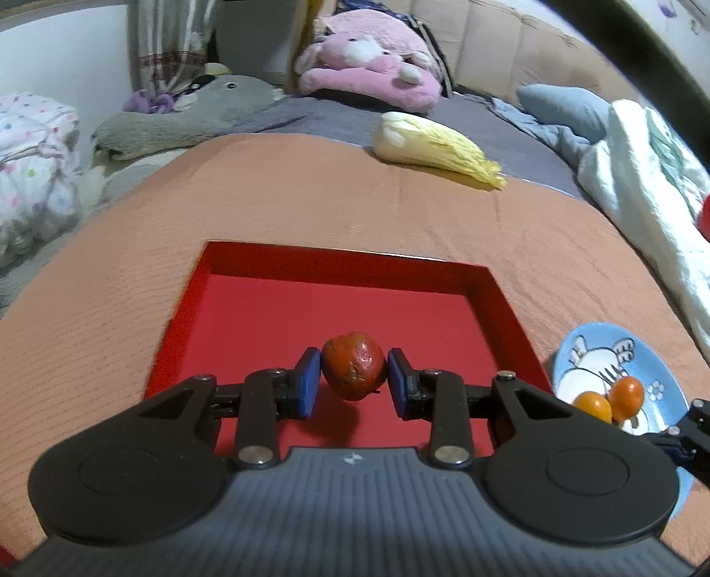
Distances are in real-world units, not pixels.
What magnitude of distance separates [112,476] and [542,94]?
1.501 m

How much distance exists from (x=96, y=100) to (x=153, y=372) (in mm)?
1350

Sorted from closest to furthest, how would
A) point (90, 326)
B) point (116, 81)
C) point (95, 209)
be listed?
point (90, 326), point (95, 209), point (116, 81)

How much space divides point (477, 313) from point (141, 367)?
0.261m

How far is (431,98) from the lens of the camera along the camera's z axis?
0.740 meters

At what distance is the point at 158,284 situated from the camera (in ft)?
0.749

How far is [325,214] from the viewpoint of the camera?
0.346 metres

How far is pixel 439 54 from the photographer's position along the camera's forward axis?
1.143 m

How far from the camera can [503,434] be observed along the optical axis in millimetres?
74

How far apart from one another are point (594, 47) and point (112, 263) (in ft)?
7.805

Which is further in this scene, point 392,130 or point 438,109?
point 438,109

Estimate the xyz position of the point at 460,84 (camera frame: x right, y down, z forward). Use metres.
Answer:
(0.562, -1.041, 1.488)

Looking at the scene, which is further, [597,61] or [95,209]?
[597,61]

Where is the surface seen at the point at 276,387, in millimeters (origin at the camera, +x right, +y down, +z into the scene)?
(-26, 35, 103)

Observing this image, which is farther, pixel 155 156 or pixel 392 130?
pixel 155 156

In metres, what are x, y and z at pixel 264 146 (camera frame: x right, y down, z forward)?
(-0.136, -0.198, 0.454)

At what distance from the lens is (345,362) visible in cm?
14.2

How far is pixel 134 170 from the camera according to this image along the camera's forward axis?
0.652 meters

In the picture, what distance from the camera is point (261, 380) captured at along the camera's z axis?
9.6cm

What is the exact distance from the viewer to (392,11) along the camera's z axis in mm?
1301

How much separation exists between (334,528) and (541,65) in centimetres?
207.2

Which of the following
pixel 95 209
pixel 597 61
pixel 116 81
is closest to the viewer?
pixel 95 209

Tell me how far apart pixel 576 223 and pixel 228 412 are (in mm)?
562
